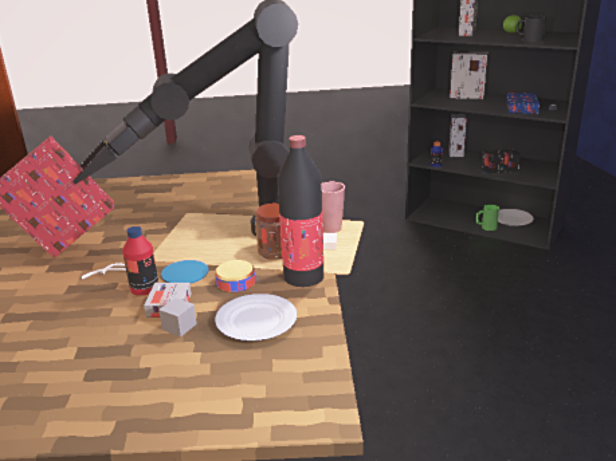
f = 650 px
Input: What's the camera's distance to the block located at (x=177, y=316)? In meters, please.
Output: Roughly 1.19 m.
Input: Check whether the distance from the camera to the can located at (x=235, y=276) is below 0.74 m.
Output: no
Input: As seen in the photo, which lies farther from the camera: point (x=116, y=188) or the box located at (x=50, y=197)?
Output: The more distant is point (x=116, y=188).
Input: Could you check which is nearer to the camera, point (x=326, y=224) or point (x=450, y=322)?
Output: Point (x=326, y=224) is in front.
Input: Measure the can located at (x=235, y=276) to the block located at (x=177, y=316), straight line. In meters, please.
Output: 0.18 m or so.
